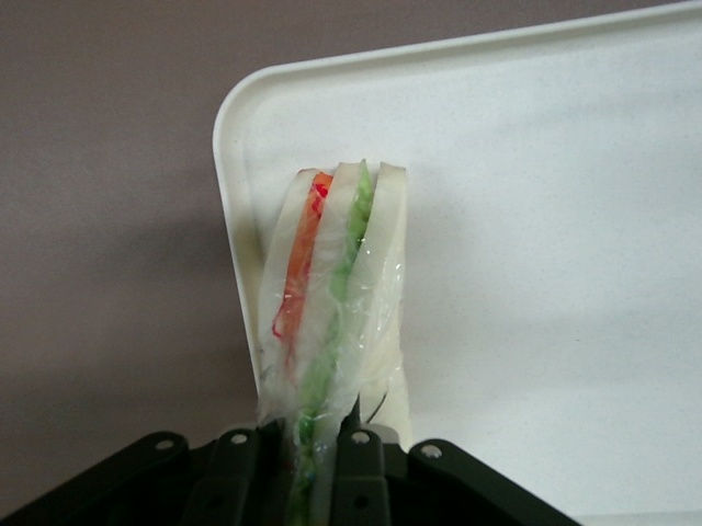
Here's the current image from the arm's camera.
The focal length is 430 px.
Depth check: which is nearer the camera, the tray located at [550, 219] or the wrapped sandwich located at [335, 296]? the wrapped sandwich
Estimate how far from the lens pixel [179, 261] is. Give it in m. about 0.219 metres
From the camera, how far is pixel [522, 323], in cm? about 20.8 centimetres
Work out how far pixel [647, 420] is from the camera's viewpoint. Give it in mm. about 213 millimetres
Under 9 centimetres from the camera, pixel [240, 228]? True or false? false
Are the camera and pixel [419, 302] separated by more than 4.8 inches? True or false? true
